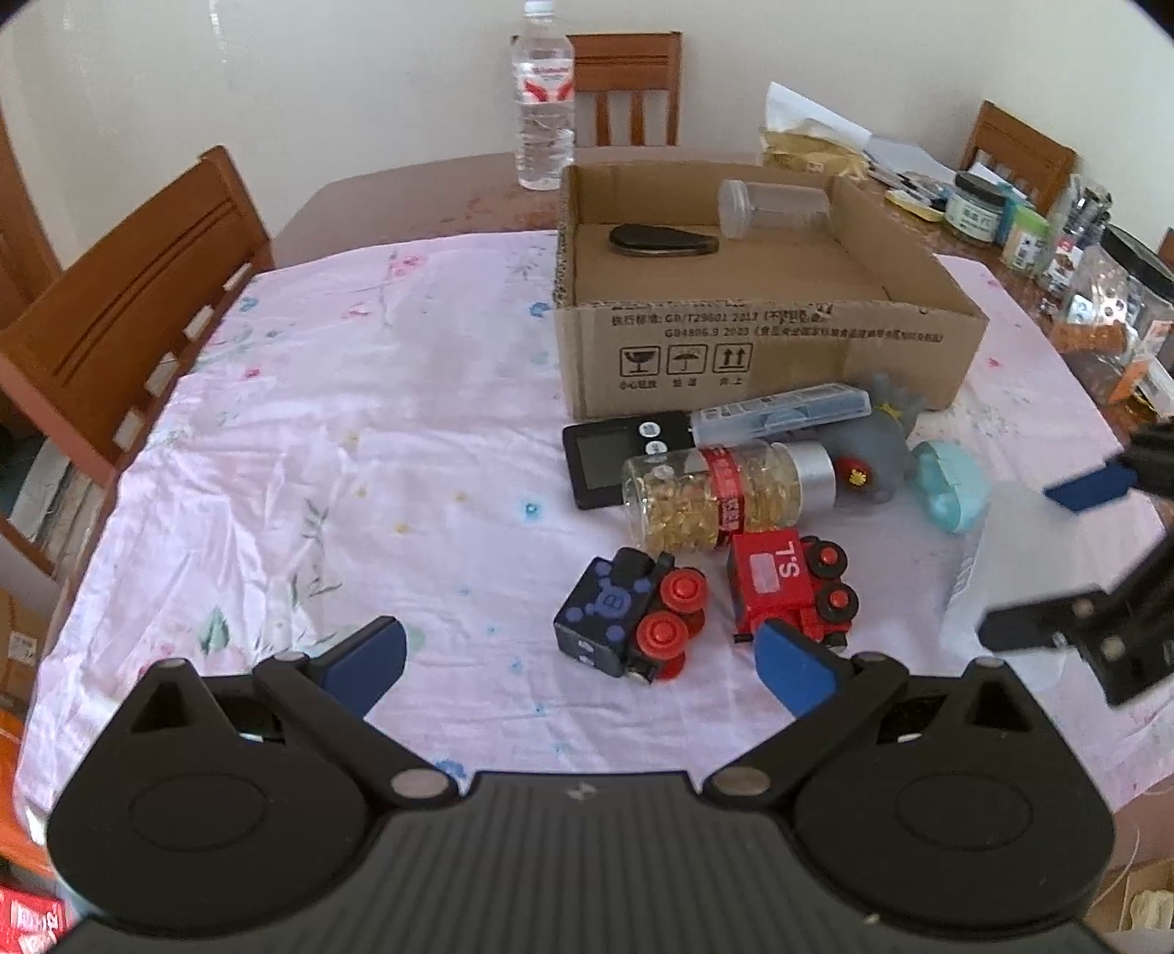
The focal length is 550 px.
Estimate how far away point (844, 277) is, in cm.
37.9
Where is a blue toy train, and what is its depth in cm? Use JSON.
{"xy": [629, 615], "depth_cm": 20.0}
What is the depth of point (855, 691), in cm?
7.9
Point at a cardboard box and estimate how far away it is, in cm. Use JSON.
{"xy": [761, 346], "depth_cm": 25.9}
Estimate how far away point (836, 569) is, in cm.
20.7
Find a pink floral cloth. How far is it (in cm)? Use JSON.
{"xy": [330, 440], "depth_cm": 29.5}
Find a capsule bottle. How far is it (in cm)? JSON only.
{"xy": [725, 495], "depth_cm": 21.7}
